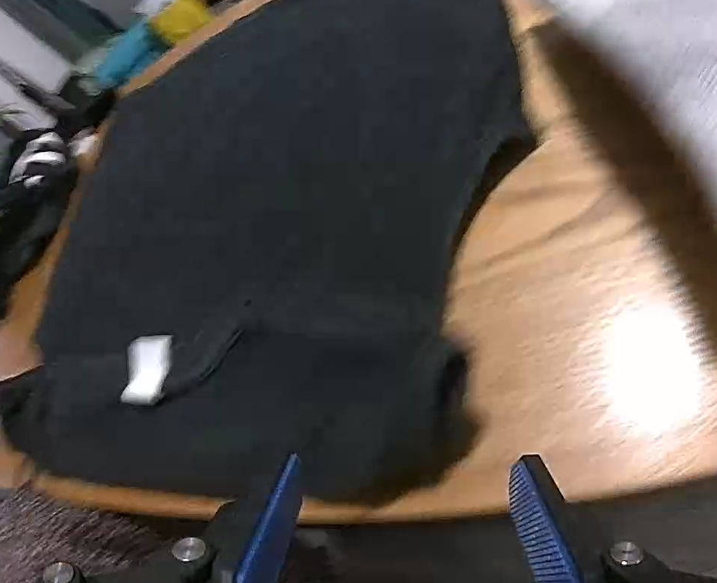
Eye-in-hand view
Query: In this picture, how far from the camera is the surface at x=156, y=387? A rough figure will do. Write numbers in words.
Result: two hundred forty-three millimetres
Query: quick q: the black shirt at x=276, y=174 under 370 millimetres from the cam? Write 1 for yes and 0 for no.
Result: 1
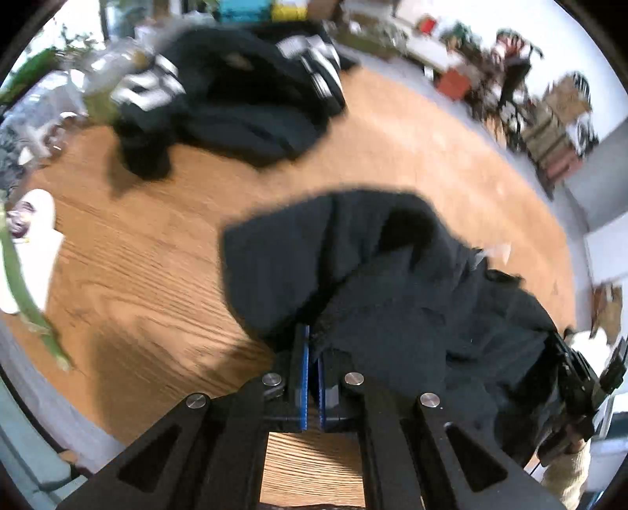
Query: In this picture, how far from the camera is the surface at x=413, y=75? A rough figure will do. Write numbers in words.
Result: one thousand four hundred thirty millimetres
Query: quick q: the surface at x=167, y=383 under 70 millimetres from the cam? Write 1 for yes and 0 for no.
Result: 0
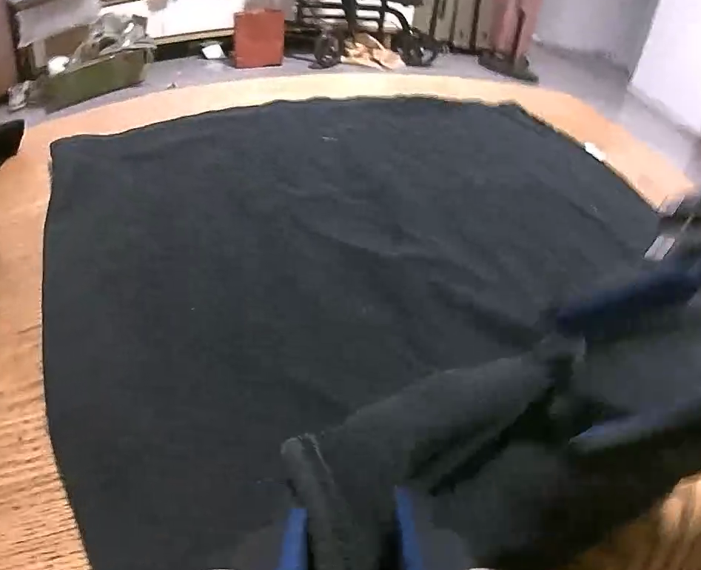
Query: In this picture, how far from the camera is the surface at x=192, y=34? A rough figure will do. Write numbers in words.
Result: one thousand eight hundred twenty-nine millimetres
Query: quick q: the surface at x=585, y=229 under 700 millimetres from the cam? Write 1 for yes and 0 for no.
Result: 1
